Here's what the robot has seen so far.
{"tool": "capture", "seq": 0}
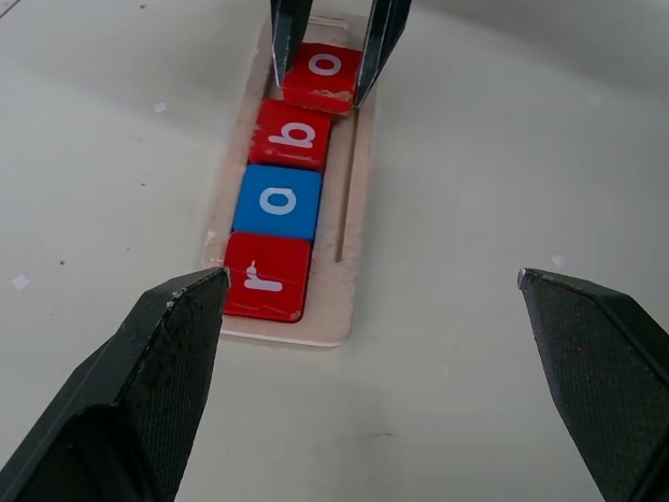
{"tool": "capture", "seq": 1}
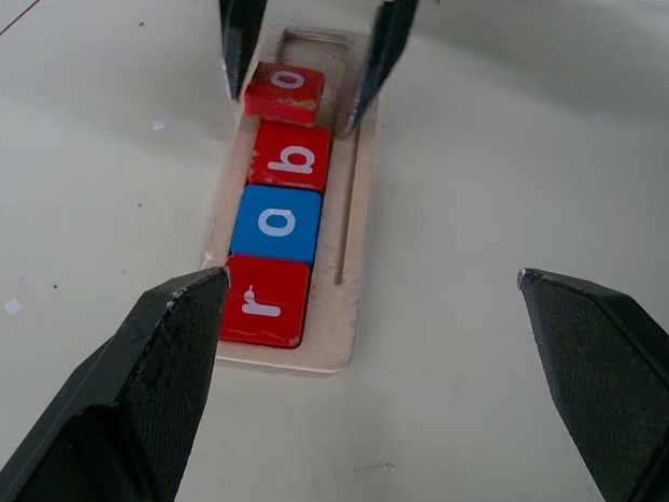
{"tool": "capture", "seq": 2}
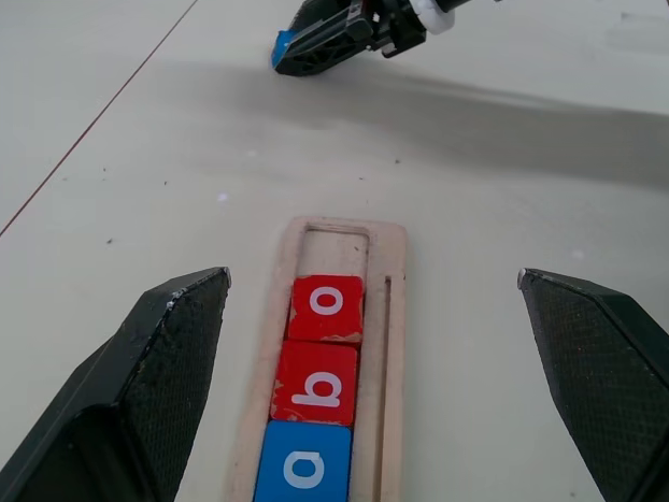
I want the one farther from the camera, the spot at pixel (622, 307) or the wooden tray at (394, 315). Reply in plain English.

The wooden tray at (394, 315) is further.

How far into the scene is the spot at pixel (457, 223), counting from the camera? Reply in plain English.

About 219 mm from the camera.

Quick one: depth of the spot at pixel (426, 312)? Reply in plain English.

191 mm or so.

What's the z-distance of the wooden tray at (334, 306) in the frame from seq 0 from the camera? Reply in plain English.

Around 153 mm.

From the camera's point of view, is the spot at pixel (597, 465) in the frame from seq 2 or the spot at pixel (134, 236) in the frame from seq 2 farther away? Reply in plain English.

It's the spot at pixel (134, 236) in the frame from seq 2.

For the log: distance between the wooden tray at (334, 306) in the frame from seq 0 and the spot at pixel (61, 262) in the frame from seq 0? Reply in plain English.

approx 106 mm

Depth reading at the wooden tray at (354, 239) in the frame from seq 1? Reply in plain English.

The wooden tray at (354, 239) in the frame from seq 1 sits about 165 mm away.

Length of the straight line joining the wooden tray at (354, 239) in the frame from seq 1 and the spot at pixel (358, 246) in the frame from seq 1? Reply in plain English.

Estimated: 3 mm.

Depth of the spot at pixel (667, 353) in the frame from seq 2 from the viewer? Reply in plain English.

63 mm, roughly.

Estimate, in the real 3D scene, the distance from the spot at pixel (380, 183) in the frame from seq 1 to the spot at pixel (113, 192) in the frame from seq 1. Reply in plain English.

That's roughly 111 mm.

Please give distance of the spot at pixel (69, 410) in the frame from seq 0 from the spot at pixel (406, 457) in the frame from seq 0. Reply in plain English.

About 111 mm apart.

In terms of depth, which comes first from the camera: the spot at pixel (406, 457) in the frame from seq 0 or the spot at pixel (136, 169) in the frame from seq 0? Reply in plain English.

The spot at pixel (406, 457) in the frame from seq 0, by the look of it.

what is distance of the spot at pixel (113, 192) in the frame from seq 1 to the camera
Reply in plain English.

Somewhere near 176 mm.

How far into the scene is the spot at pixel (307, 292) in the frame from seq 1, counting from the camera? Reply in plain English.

Around 152 mm.

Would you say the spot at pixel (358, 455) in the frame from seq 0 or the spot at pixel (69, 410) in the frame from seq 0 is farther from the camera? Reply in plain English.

It would be the spot at pixel (358, 455) in the frame from seq 0.

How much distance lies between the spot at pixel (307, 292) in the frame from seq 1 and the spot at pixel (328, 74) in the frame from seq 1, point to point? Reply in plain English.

Roughly 114 mm.

